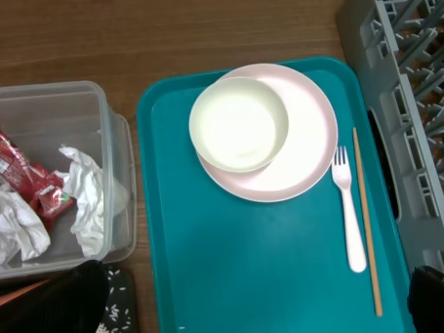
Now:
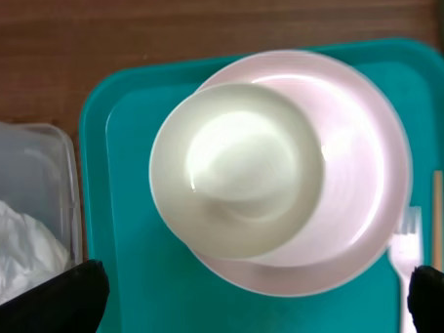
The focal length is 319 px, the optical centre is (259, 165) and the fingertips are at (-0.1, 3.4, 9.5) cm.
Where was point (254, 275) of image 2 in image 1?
[249, 191]
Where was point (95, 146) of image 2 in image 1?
[146, 124]
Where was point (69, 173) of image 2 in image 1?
[129, 143]
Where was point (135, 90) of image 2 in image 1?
[168, 91]
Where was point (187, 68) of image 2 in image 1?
[201, 76]
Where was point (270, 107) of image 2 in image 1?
[256, 91]
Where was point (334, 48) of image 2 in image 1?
[287, 62]
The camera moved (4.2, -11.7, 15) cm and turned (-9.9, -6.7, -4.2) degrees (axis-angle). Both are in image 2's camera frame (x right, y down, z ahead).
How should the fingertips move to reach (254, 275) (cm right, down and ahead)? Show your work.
Same point in image 1: (249, 191)
Lens distortion: small
With the camera's turn undone = (249, 191) rotated by (9.9, 6.7, 4.2) degrees = (287, 136)
Shift in y = 136 - 275 = -139 px
Pixels from centre = 136 - 165 = -29 px
Depth = (focal length × move down - pixels from centre × move ahead) / shift = (319 × (-11.7) - (-29) × 15) / (-139) = (-3732.3 - (-435)) / (-139) = -3297.3 / (-139) = 23.7 cm
Right of the camera = (x - centre x) × depth / focal length = (254 - 259) × 23.7 / 319 = -0.4 cm
Down from the camera = (y - centre y) × depth / focal length = (275 - 165) × 23.7 / 319 = 8.2 cm
Offset = (right, down, depth) - fingertips = (-0.4, 8.2, 23.7) - (-0.1, 3.4, 9.5) = (-0.3, 4.8, 14.2) cm
If I closed now, would that point be between the fingertips? no
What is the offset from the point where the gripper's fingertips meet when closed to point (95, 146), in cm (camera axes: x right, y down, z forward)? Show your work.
Same point in image 1: (146, 124)
Lens distortion: small
With the camera's turn undone = (146, 124) rotated by (9.9, 6.7, 4.2) degrees = (188, 61)
Shift in x = 188 - 95 = 93 px
Pixels from centre = 188 - 259 = -71 px
Depth = (focal length × move right - pixels from centre × move ahead) / shift = (319 × 4.2 - (-71) × 15) / 93 = (1339.8 - (-1065)) / 93 = 2404.8 / 93 = 25.9 cm
Right of the camera = (x - centre x) × depth / focal length = (95 - 259) × 25.9 / 319 = -13.3 cm
Down from the camera = (y - centre y) × depth / focal length = (146 - 165) × 25.9 / 319 = -1.5 cm
Offset = (right, down, depth) - fingertips = (-13.3, -1.5, 25.9) - (-0.1, 3.4, 9.5) = (-13.2, -4.9, 16.4) cm
If I closed now, would that point be between the fingertips? no
